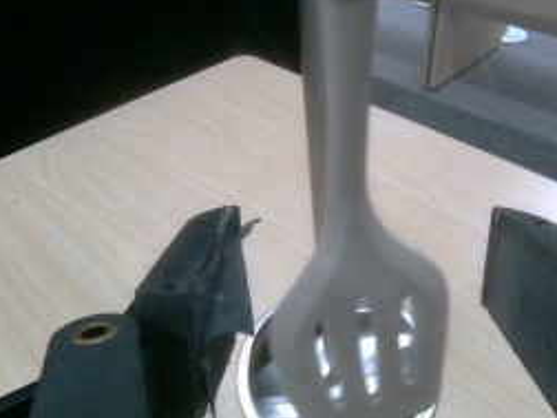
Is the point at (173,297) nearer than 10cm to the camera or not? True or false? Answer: True.
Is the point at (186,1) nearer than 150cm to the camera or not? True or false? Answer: True.
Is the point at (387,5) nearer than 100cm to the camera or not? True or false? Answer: False.
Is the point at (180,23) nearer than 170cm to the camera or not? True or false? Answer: True.
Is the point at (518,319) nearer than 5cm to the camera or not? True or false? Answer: False.
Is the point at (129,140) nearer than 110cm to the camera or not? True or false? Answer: True.
